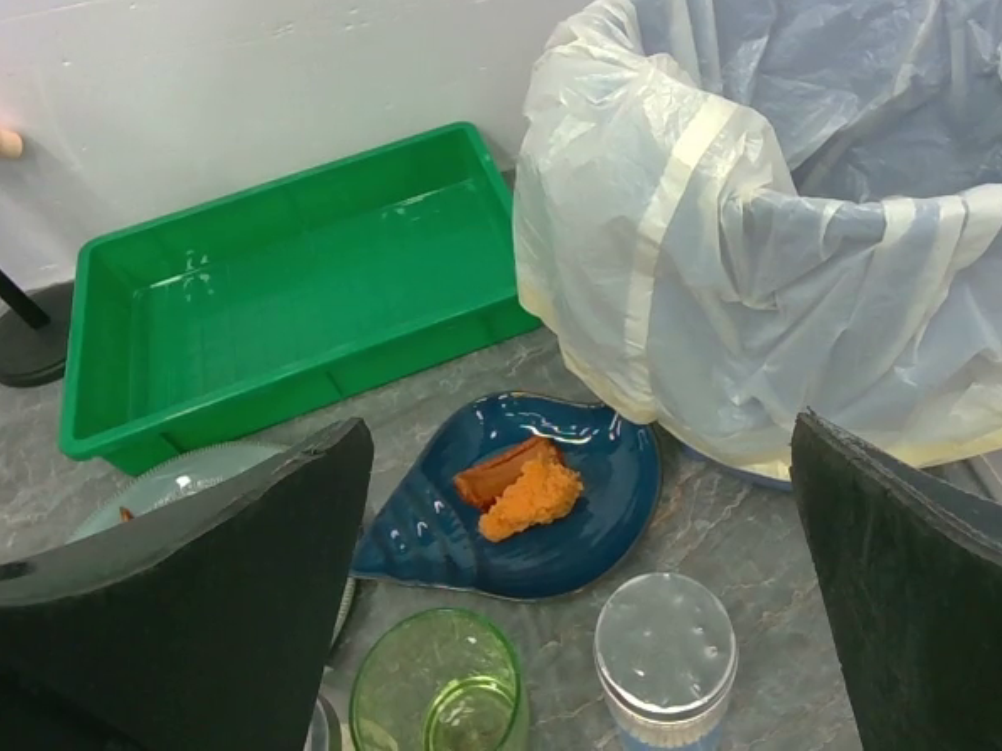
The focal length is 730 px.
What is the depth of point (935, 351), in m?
0.310
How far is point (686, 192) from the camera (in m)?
0.270
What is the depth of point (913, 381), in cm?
32.1
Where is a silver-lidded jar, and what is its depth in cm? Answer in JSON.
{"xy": [664, 640], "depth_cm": 29.3}
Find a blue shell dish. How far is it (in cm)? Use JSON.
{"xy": [421, 548], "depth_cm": 47.7}
